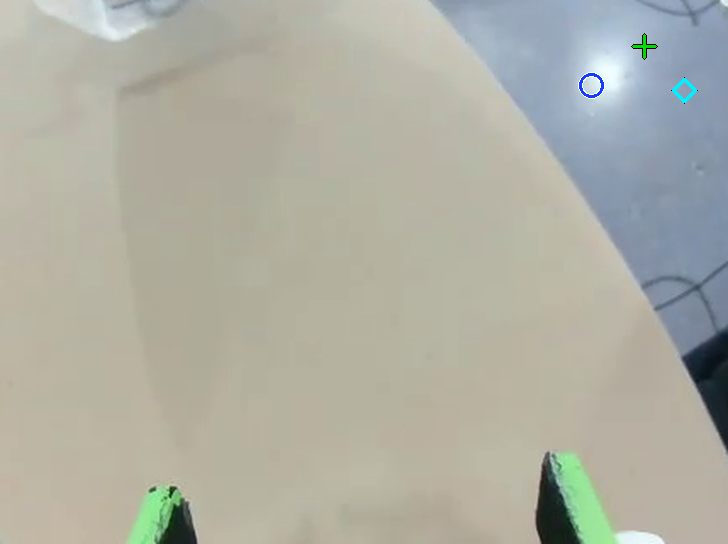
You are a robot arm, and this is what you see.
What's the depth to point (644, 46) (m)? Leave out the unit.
1.59
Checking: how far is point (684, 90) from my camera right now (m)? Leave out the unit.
1.53
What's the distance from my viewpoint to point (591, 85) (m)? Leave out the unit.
1.52
